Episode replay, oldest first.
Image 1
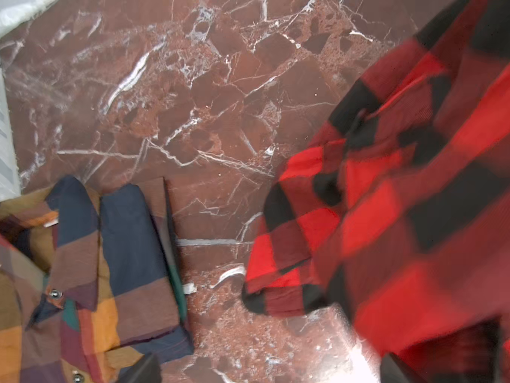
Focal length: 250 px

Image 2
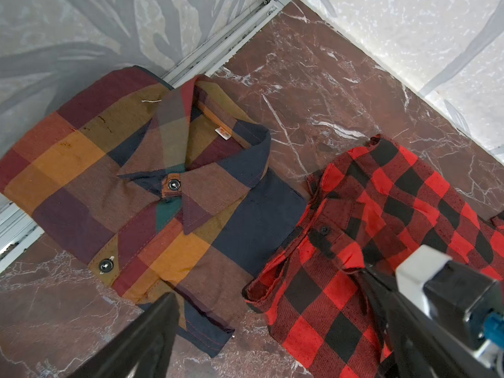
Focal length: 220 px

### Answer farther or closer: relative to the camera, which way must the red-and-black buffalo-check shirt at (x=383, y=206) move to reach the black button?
closer

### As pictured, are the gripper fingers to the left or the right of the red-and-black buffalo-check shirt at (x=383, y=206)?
left

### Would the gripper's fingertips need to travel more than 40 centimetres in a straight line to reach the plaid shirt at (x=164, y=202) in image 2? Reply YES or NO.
NO

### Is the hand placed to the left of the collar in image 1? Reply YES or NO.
NO

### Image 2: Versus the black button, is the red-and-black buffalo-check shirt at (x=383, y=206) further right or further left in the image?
right

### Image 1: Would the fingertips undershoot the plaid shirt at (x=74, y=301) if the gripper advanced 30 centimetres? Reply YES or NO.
NO

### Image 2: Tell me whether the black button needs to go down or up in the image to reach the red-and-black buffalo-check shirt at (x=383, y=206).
up

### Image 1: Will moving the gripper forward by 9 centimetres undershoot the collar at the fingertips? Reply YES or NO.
YES

